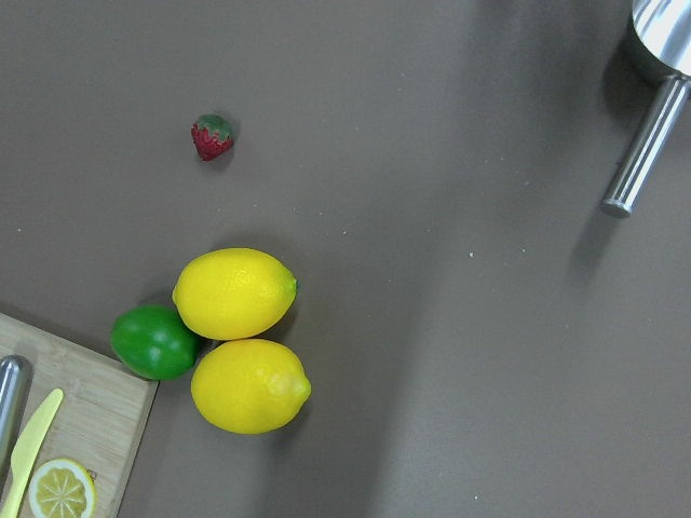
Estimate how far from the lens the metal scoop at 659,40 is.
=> 32.1cm
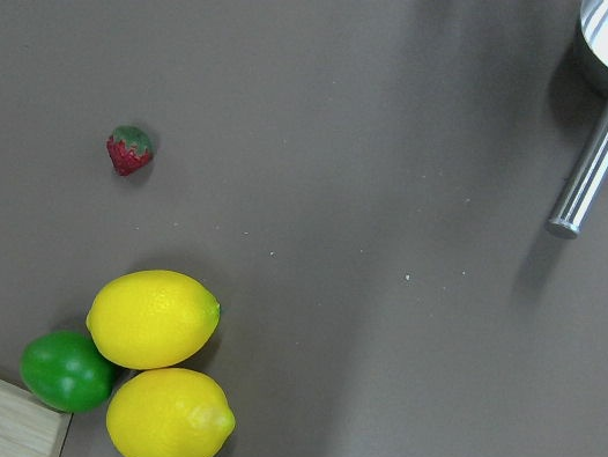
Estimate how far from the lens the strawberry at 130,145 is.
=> 38.4cm
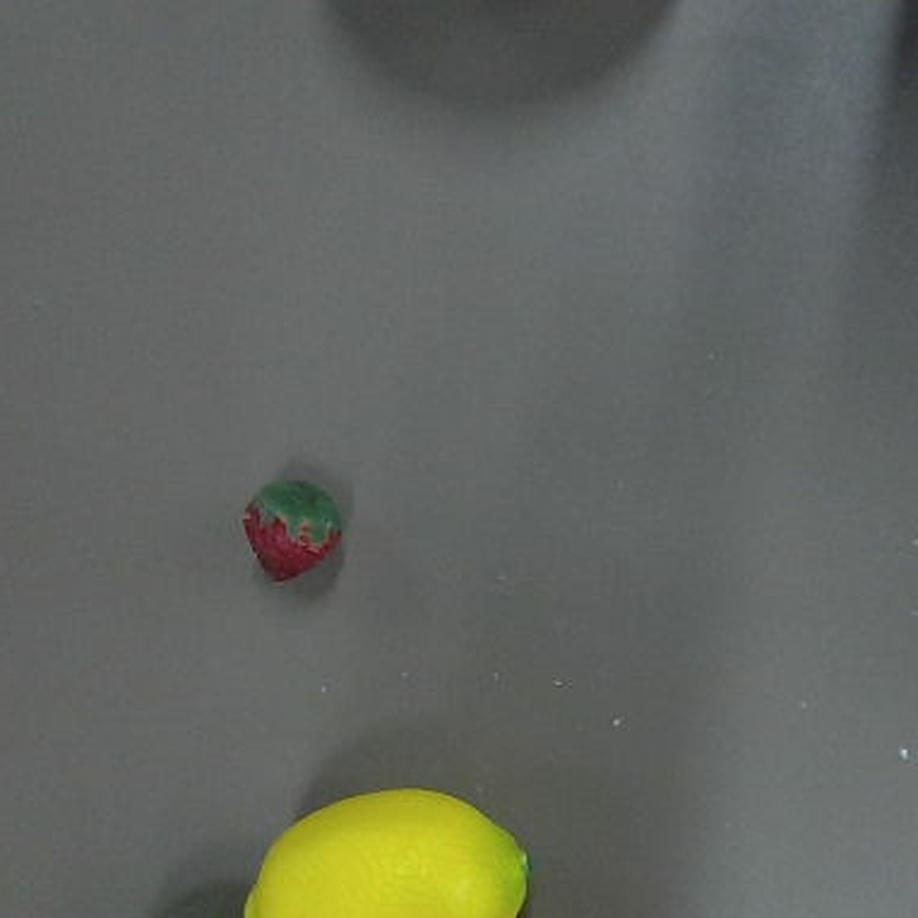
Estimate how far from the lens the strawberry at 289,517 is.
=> 37.5cm
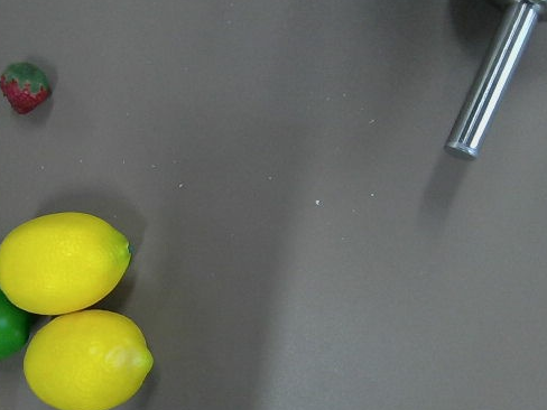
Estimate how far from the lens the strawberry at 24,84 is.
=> 35.6cm
